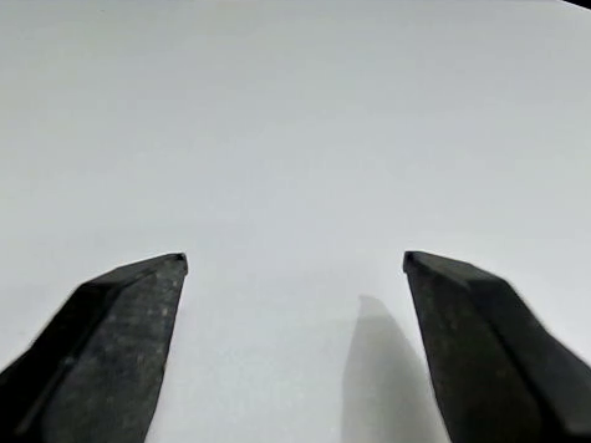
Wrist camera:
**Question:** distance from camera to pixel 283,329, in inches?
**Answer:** 4.3 inches

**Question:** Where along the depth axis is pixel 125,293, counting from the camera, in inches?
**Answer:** 2.8 inches

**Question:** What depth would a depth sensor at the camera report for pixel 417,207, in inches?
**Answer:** 6.0 inches

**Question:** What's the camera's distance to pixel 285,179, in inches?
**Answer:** 6.4 inches

